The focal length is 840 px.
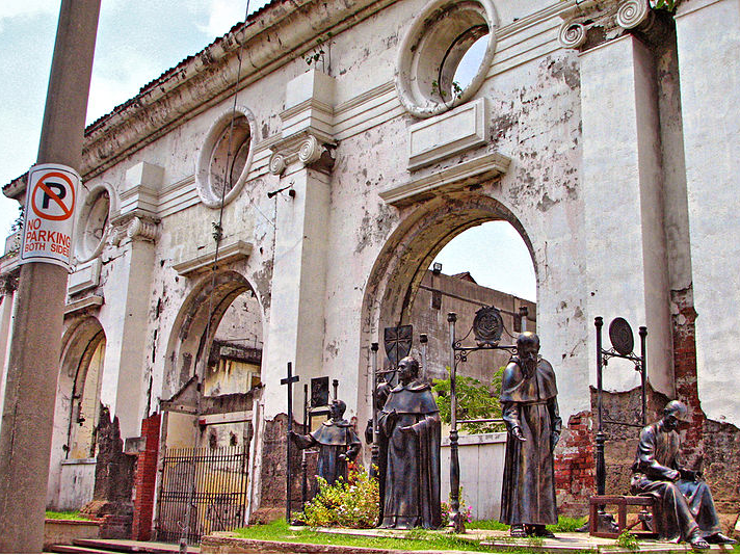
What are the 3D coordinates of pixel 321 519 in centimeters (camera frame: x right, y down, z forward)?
(-53, 263, 909)

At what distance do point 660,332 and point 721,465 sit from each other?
147 centimetres

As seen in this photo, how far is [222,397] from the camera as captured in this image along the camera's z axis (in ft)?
47.0

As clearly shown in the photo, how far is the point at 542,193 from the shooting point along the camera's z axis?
1000cm

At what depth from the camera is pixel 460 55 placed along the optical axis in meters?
12.3

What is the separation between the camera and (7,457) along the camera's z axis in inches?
141

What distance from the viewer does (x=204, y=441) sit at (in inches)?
596

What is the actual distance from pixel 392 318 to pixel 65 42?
27.2 feet

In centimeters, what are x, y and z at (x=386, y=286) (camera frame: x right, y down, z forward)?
(23, 12, 1183)

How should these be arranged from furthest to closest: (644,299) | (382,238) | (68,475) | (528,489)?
(68,475), (382,238), (644,299), (528,489)

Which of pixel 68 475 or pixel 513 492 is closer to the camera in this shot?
pixel 513 492

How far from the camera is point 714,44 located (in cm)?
837

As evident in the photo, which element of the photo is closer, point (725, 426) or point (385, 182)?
point (725, 426)

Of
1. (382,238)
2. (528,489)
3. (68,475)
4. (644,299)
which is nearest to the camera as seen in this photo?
(528,489)

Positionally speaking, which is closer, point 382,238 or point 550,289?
point 550,289

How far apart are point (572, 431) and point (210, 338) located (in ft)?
27.1

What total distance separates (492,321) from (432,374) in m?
11.0

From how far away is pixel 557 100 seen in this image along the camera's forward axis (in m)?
10.1

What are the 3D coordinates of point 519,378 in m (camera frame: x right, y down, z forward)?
(1.28, 0.87, 7.21)

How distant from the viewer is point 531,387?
23.4 feet

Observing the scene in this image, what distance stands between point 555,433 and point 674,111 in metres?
4.03

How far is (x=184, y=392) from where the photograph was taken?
14890 mm

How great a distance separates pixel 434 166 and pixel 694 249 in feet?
13.4
